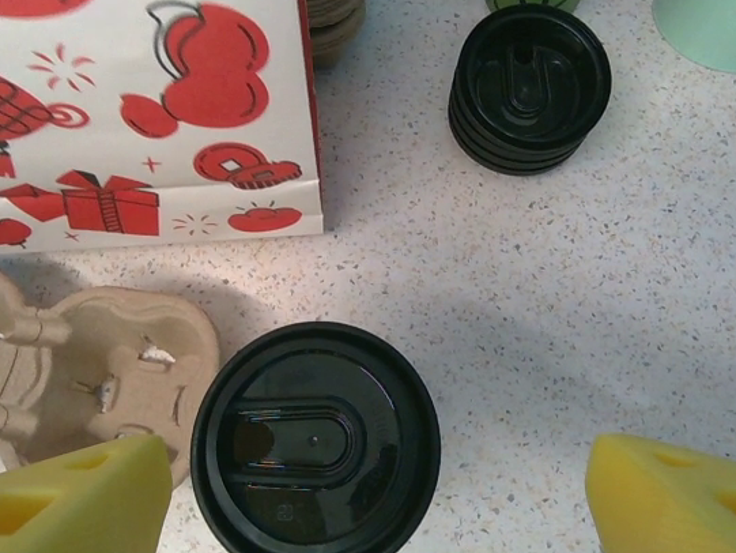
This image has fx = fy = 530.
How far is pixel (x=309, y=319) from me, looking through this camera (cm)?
31.9 cm
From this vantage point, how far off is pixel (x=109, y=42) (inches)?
7.2 in
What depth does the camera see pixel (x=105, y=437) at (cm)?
29.8 cm
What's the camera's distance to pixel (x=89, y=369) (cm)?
29.6 cm
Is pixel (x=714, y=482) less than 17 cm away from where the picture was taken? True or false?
true
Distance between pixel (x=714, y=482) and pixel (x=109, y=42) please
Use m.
0.208 m
